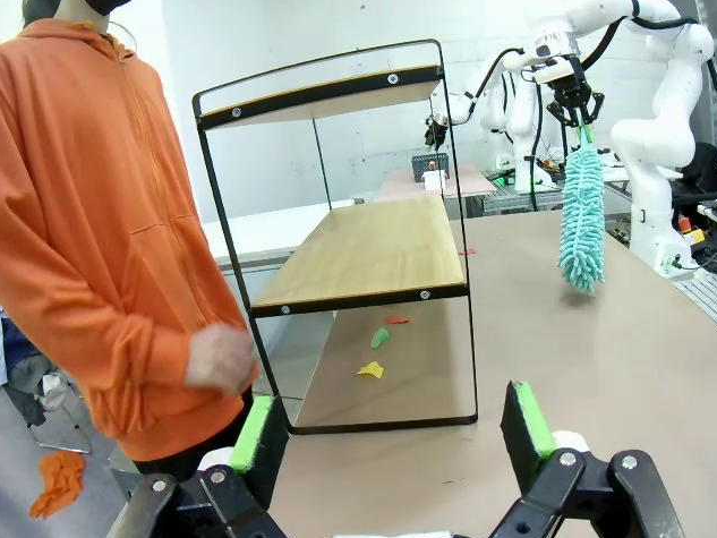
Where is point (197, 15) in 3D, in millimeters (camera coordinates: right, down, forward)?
(-932, -1474, 1936)

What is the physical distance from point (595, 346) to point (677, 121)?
666mm

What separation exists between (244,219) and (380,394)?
138.4cm

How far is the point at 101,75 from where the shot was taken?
1.438 ft

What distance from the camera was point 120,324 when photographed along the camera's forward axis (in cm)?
41.1

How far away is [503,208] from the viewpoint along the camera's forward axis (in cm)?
195.9

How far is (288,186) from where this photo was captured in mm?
3282

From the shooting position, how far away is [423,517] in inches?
11.79

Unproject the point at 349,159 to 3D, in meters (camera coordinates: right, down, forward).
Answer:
(-0.083, -0.995, 3.632)

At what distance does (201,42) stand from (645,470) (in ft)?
8.340

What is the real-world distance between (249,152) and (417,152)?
1.610m

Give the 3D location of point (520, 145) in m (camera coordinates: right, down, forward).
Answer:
(0.797, -0.611, 1.859)

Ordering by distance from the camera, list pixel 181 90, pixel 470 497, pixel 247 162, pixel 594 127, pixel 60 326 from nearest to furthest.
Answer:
pixel 470 497, pixel 60 326, pixel 181 90, pixel 247 162, pixel 594 127

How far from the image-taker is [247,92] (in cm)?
30.7

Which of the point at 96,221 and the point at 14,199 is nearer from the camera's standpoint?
the point at 14,199

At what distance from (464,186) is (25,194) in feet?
6.426

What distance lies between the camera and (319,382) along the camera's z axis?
1.694 feet

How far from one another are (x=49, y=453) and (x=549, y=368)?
7.480 feet

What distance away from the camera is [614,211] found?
11.138 feet

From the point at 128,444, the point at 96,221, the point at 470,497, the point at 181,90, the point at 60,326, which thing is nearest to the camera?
the point at 470,497

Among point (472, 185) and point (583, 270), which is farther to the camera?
point (472, 185)

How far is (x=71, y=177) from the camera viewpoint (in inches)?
15.40

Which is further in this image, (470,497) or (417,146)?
(417,146)
